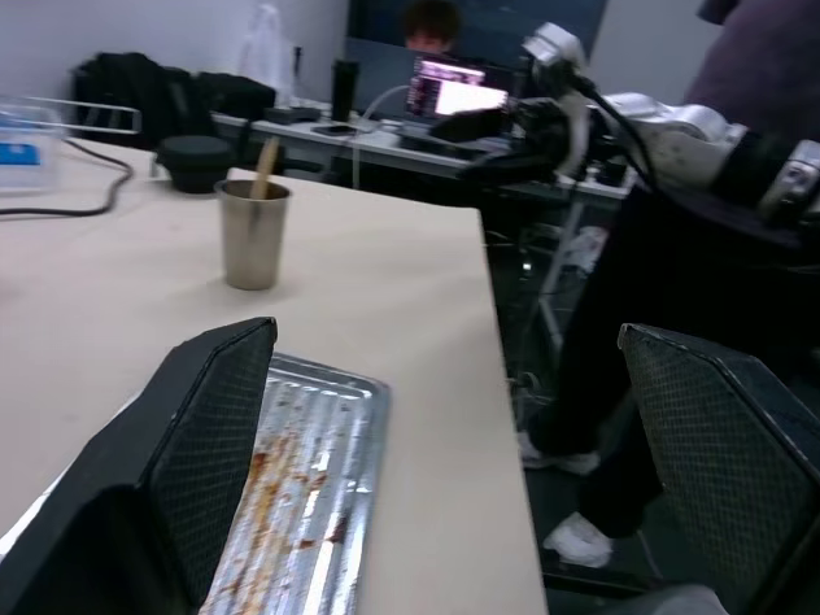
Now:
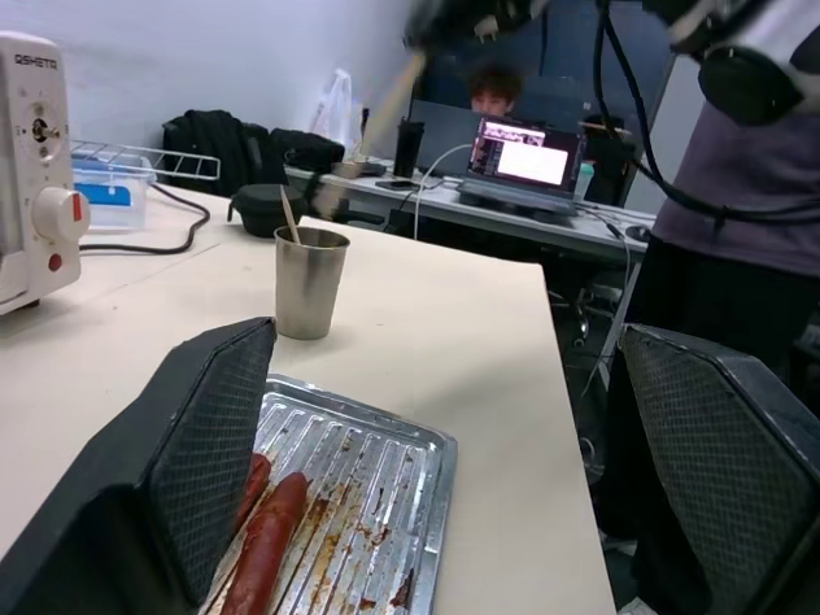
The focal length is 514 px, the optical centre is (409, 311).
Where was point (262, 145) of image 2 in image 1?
[187, 92]
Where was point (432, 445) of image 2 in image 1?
[367, 394]
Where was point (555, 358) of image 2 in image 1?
[490, 306]
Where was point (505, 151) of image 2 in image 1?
[443, 91]
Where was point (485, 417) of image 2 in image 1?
[419, 363]
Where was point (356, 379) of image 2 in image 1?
[292, 334]
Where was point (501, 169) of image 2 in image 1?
[440, 110]
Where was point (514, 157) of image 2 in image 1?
[452, 98]
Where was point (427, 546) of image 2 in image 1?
[361, 487]
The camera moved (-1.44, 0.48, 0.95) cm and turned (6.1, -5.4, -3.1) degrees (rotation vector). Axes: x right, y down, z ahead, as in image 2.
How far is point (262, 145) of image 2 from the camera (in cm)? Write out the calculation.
Match in image 1: (187, 92)
Lens distortion: small
Without the rotation = (187, 92) rotated by (-6.1, 5.4, 3.1) degrees = (259, 151)
Parallax in y = 151 - 145 = 6 px, too small to triangulate
Depth ≈ 132.4 cm
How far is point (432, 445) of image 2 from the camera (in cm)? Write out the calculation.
Match in image 1: (367, 394)
Lens distortion: small
Without the rotation = (367, 394) rotated by (-6.1, 5.4, 3.1) degrees = (409, 450)
Parallax in x = 409 - 432 = -23 px
Pixels from centre = 409 - 409 = 0 px
Depth = (focal length × move right - pixels from centre × move ahead) / parallax = (514 × (-1.44) - 0 × 0.95) / (-23) = (-740.16 - 0) / (-23) = -740.16 / (-23) = 32.2 cm
